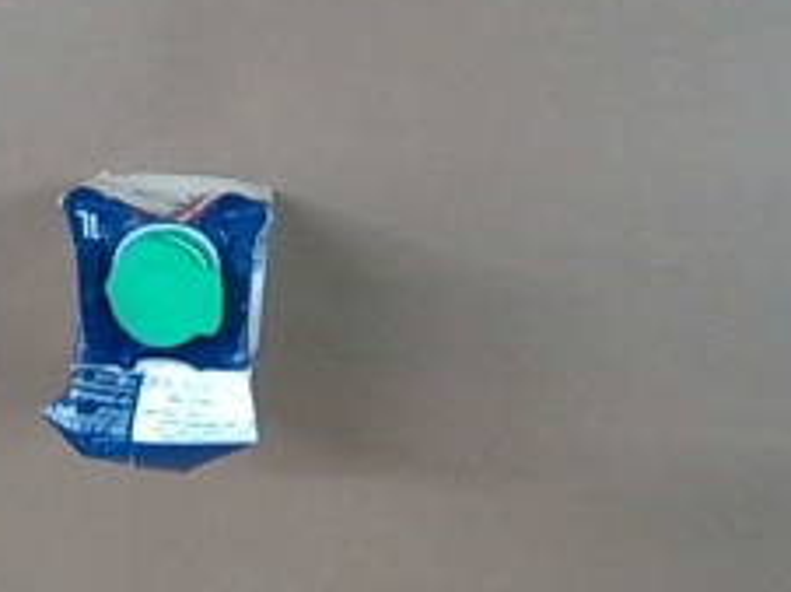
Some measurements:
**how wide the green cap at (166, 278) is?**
It measures about 1.3 in.

